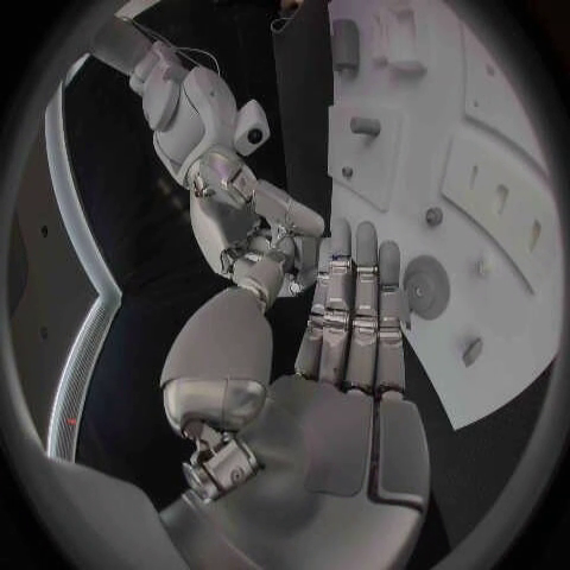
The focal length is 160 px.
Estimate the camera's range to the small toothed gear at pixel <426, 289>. Approximately 5.4 in
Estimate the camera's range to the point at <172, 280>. Approximately 46.4 in
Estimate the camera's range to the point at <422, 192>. Approximately 4.9 in
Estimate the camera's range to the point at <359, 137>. Approximately 6.8 in
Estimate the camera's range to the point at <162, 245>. Approximately 46.7 in
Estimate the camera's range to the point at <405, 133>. Approximately 4.6 in
